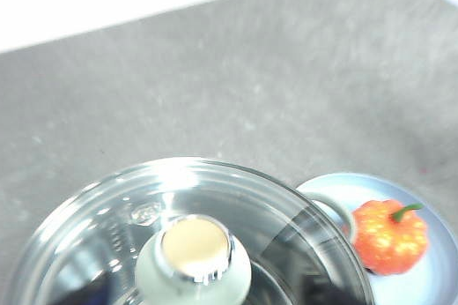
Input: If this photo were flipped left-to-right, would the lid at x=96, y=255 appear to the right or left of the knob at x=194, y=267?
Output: right
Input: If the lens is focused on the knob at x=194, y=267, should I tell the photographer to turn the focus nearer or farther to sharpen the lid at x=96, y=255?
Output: farther
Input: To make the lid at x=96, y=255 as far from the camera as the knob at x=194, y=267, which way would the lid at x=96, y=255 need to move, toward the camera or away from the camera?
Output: toward the camera
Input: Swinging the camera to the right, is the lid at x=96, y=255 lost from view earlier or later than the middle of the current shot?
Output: earlier
